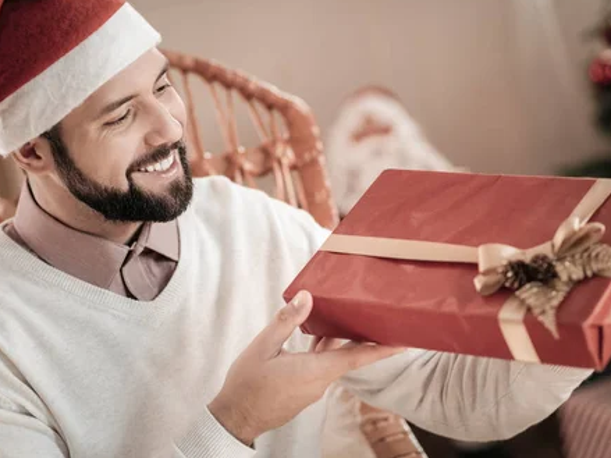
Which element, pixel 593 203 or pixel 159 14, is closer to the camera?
pixel 593 203

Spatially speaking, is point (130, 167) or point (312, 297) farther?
point (130, 167)

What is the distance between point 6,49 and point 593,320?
2.43 feet

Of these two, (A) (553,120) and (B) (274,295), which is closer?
(B) (274,295)

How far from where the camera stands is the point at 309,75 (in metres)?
2.72

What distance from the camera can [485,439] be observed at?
121 cm

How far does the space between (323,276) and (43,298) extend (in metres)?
0.40

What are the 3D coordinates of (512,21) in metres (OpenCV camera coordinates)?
(0.58, -0.58, 2.66)

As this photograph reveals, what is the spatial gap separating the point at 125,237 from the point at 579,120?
1840 mm

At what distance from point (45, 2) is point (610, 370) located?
201 centimetres

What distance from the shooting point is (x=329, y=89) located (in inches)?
107

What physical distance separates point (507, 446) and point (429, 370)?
63.7 inches

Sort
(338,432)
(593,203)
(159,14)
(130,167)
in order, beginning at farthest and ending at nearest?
(159,14) > (338,432) > (130,167) > (593,203)

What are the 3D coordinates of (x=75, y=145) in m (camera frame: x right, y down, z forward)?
(-0.29, -0.10, 1.18)

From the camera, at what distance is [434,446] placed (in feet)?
9.22

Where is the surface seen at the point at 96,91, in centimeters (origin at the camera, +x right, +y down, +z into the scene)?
(-26, -17, 117)

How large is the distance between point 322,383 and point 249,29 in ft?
6.03

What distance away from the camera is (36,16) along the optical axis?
113 cm

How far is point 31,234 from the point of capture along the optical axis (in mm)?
1250

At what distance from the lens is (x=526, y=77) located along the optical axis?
8.84 feet

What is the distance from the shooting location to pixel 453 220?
1.00 metres

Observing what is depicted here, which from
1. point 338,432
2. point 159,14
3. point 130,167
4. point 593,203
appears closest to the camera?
point 593,203

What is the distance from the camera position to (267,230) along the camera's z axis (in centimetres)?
138
